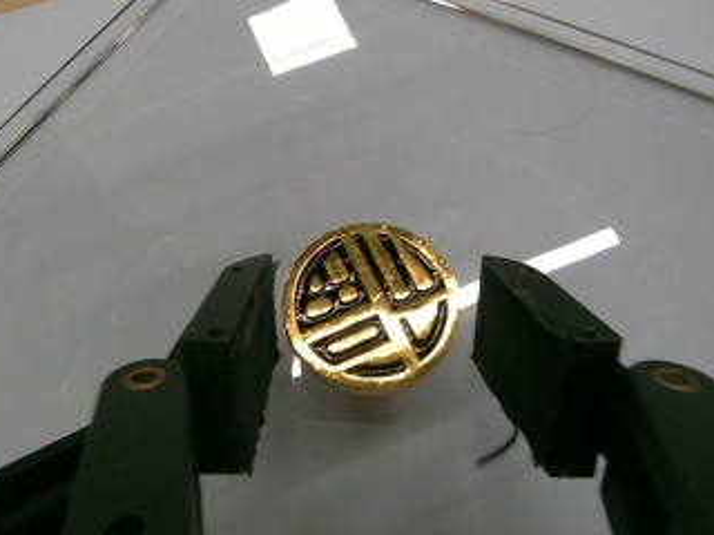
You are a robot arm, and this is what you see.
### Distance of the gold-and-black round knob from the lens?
0.090m

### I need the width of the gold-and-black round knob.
0.031m

